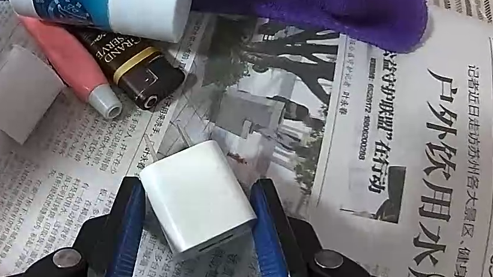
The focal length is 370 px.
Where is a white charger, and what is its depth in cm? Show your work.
Position in the image: (201, 207)
Endpoints: (156, 217), (236, 181)
Apparent size = √((236 − 156)² + (217 − 181)²) = 88 px
Actual size ≈ 2.6 cm
Depth = focal length × actual size ÷ apparent size = 370 × 2.6 ÷ 88 = 10.9 cm
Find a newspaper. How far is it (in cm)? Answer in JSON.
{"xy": [368, 145], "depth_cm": 13.3}
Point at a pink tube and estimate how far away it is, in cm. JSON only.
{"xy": [68, 56], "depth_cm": 15.2}
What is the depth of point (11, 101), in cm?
12.9
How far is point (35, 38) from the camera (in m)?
0.162
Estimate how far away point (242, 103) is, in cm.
14.7
